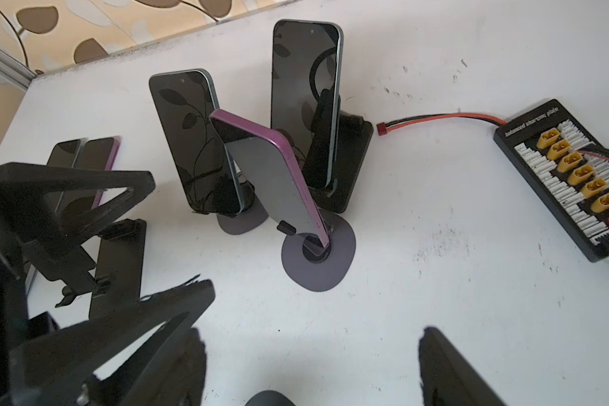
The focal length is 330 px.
**Horizontally speaking, is the black charging board @ (583, 223) right of the tool tip?
(A) Yes
(B) No**
A

**Horizontally speaking, is the purple-edged phone @ (259, 150) right of the tool tip?
(A) Yes
(B) No**
B

**Horizontally speaking, is the black phone stand @ (353, 134) right of the tool tip?
(A) No
(B) Yes**
B

**Would moving the gripper 9 centimeters in its pointing direction leave it still before the purple-edged phone @ (259, 150)?
(A) No
(B) Yes**
B

**What is the projected distance from the fingertips to the black charging board @ (583, 223) along the approach direction?
(A) 32 centimeters
(B) 58 centimeters
(C) 105 centimeters
(D) 17 centimeters**
D

